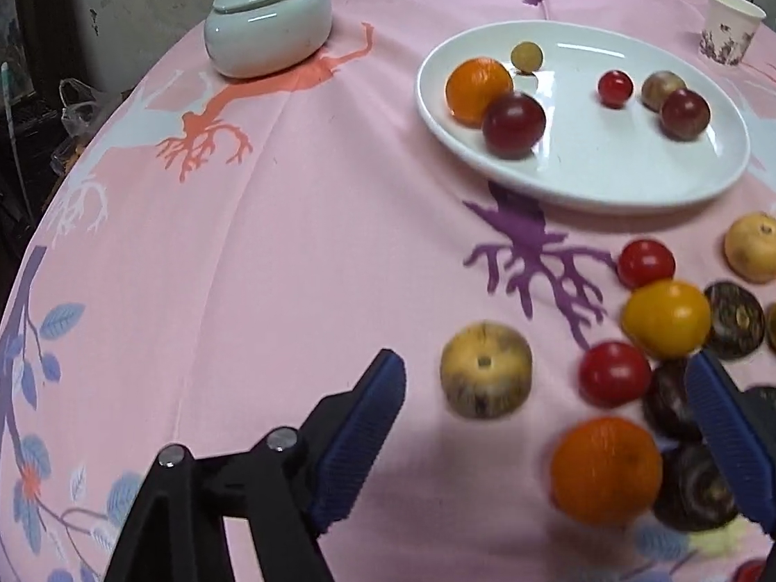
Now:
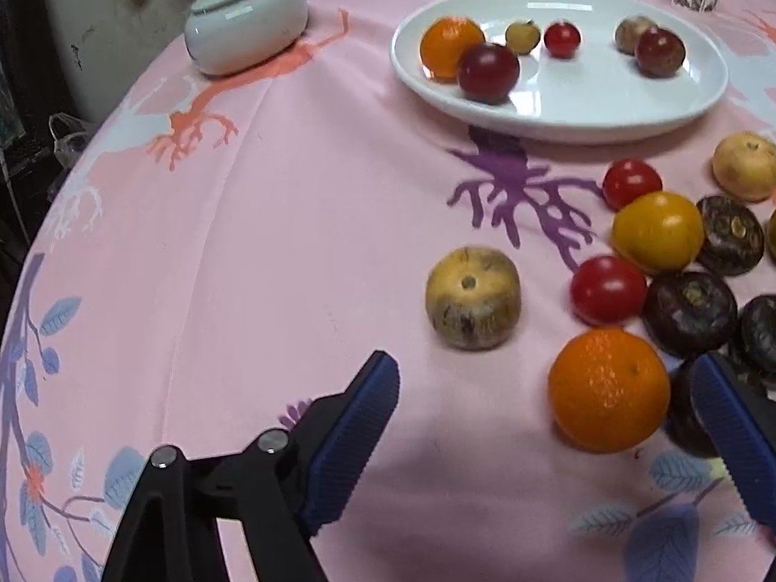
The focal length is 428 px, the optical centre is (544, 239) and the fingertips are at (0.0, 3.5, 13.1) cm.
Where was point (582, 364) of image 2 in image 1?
[584, 446]
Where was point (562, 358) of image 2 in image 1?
[566, 439]
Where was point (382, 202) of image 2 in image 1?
[398, 254]
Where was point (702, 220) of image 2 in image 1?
[709, 309]
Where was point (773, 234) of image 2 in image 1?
[774, 323]
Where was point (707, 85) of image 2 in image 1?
[728, 160]
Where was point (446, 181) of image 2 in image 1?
[463, 241]
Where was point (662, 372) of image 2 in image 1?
[656, 457]
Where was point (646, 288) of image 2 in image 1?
[650, 374]
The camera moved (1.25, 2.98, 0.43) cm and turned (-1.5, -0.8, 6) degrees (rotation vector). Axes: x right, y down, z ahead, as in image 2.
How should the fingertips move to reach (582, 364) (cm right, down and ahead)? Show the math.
Same point in image 1: (584, 446)
Lens distortion: too large to triangulate
Estimated depth ≈ 13.6 cm
Right of the camera ≈ 1.3 cm
Down from the camera ≈ 4.1 cm
From the fingertips = (right, down, depth) - fingertips = (1.3, 4.1, 13.6) - (0.0, 3.5, 13.1) = (1.3, 0.6, 0.5) cm
Is that point where the fingertips would close? yes
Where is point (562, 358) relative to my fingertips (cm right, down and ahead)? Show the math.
Same point in image 1: (566, 439)
Lens distortion: too large to triangulate
Estimated depth ≈ 14.1 cm
Right of the camera = (x - centre x) · depth / focal length = (562 - 544) · 14.1 / 428 = 0.6 cm
Down from the camera = (y - centre y) · depth / focal length = (358 - 239) · 14.1 / 428 = 3.9 cm
From the fingertips = (right, down, depth) - fingertips = (0.6, 3.9, 14.1) - (0.0, 3.5, 13.1) = (0.6, 0.4, 1.0) cm
Is that point where the fingertips would close? maybe
